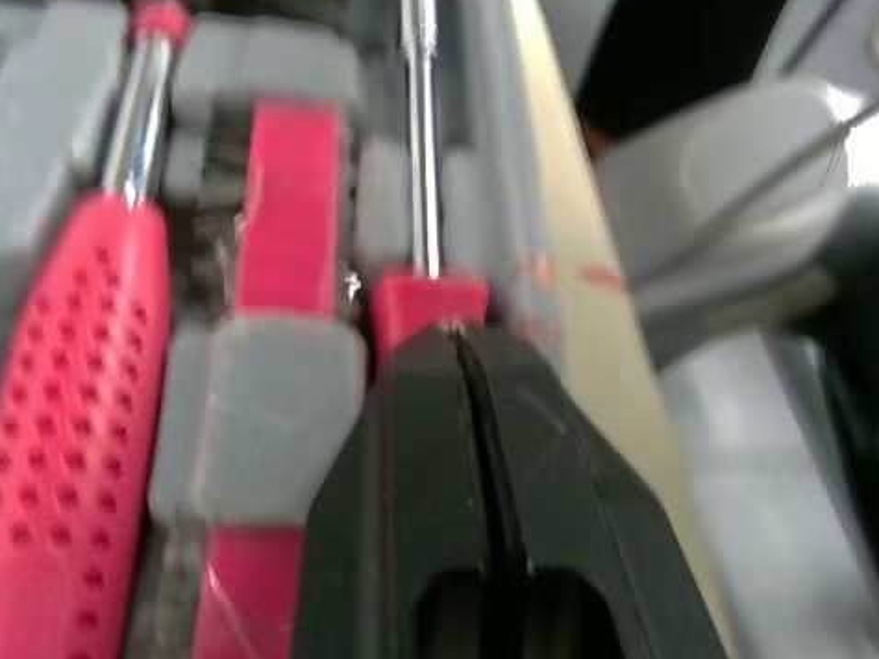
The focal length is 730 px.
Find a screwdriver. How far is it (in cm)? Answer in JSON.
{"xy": [26, 635], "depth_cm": 7.7}
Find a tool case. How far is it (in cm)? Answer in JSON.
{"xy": [298, 460], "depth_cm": 8.8}
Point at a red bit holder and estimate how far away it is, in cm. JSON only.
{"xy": [285, 271], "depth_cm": 10.7}
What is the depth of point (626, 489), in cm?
6.3
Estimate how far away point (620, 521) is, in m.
0.06
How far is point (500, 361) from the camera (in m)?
0.08
